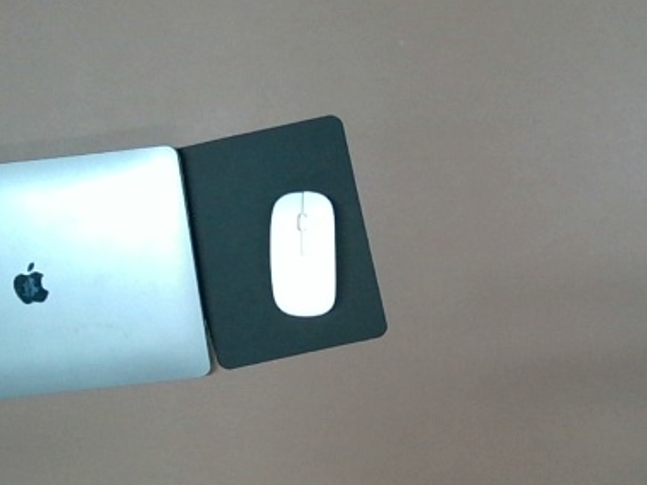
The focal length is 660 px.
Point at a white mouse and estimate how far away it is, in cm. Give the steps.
Location: (304, 227)
Endpoints: (303, 192), (303, 316)
Size in the image = 316 - 192 = 124 px
Physical size ~ 11.3 cm
Distance = focal length * physical size / size in the image = 660 * 11.3 / 124 = 60.1 cm
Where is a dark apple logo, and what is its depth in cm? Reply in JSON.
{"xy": [28, 286], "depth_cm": 59.6}
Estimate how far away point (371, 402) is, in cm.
63.6
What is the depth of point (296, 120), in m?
0.596
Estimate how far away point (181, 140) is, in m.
0.593
